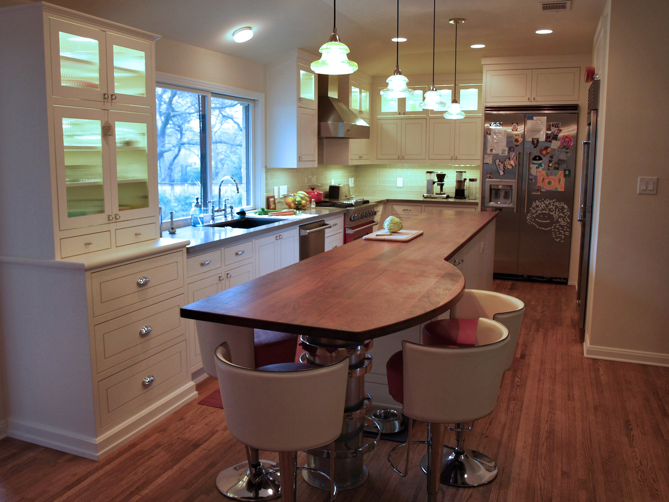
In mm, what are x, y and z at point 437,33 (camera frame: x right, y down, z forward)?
(1027, -2172, 5495)

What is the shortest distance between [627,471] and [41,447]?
2863 millimetres

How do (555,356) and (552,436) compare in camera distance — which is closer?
(552,436)

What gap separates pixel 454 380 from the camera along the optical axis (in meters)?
1.90

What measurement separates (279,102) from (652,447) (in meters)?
4.08

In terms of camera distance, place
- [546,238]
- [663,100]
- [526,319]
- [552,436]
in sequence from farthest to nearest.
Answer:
[546,238] > [526,319] > [663,100] > [552,436]

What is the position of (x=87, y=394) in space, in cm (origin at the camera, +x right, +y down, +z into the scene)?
(-119, 69, 265)

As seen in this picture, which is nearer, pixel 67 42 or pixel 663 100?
pixel 67 42

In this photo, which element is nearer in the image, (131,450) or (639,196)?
(131,450)

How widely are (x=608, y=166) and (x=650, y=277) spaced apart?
0.84 metres

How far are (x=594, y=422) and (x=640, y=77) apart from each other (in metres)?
2.34

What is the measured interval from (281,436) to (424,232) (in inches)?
101

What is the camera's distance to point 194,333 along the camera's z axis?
340 centimetres

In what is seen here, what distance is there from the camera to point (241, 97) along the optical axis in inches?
199

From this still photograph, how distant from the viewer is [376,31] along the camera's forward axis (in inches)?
215

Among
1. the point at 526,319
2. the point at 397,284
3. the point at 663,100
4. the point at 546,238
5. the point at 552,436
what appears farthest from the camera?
the point at 546,238

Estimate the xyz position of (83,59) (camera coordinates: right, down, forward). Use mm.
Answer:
(-1204, -917, 2612)

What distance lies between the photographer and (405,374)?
75.8 inches

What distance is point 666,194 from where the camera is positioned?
3.84m

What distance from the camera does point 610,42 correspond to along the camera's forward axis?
383cm

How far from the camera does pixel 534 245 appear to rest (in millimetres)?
6443

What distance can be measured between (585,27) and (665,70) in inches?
64.4

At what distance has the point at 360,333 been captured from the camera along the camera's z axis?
1.75m
